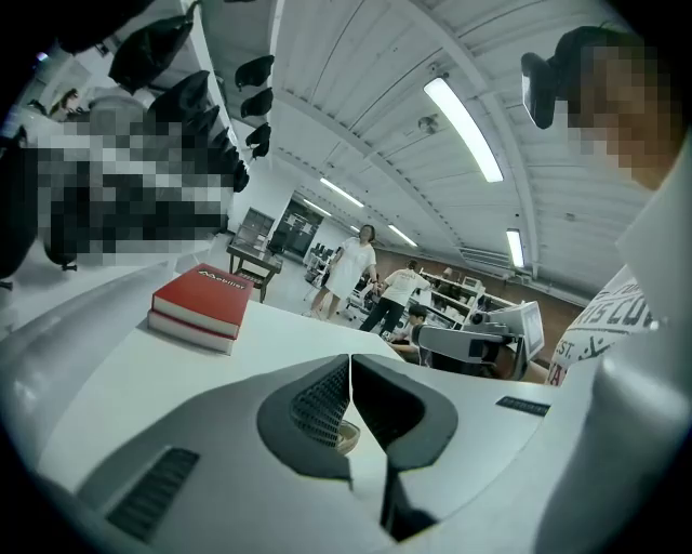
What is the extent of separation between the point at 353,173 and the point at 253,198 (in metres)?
2.807

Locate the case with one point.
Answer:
(347, 437)

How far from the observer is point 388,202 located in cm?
379.4

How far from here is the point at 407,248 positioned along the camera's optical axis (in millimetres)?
4927

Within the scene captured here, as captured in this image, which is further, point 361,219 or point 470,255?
point 361,219

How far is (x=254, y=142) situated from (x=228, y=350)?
5.043 feet

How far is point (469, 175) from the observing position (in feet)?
5.642

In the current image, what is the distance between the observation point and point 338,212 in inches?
180.08

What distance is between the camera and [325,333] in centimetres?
56.8

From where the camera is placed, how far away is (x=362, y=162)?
8.879 feet

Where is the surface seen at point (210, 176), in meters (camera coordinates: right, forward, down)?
(-0.878, 0.765, -0.633)

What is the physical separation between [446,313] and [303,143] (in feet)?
16.069

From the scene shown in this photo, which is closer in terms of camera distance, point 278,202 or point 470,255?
point 470,255

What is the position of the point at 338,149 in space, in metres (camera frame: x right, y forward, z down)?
(-0.159, 2.593, -2.341)

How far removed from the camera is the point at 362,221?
15.718ft

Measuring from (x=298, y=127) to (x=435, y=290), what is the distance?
487.6 centimetres

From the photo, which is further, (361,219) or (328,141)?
(361,219)

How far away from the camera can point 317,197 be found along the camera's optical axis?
14.147 feet
